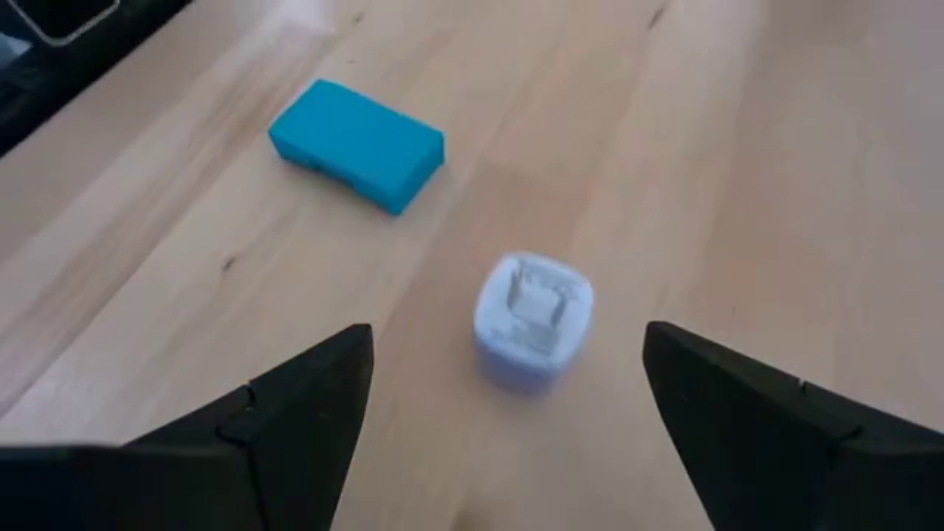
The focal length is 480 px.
Compared with the pale lilac cube @ (x=536, y=320), does the teal block @ (x=357, y=143) need the focus ring turned more toward infinity?
A) yes
B) no
Answer: A)
Viewed upside down, would the teal block @ (x=357, y=143) look lower in the photo than the pale lilac cube @ (x=536, y=320)?
A) no
B) yes
Answer: B)
If the teal block @ (x=357, y=143) is towed to the right on screen, is it being pulled toward the pale lilac cube @ (x=536, y=320)?
A) yes
B) no
Answer: A)
Using the usual image convention with the origin at the top-left corner, which has a smaller row index: the teal block @ (x=357, y=143) or the pale lilac cube @ (x=536, y=320)?
A) the teal block
B) the pale lilac cube
Answer: A)
Viewed from the camera, which direction does the pale lilac cube @ (x=536, y=320) move if it trades places with the teal block @ (x=357, y=143): right or left?
A) left
B) right
Answer: A)
